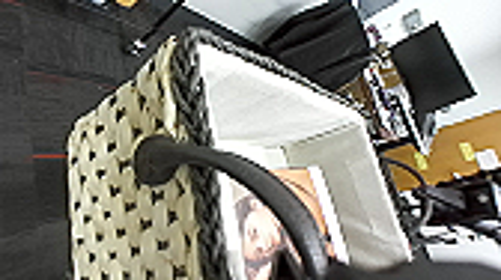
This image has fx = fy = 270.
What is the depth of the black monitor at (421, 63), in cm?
195.1
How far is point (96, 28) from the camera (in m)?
1.218
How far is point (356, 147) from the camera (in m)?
0.419
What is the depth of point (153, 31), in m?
1.206
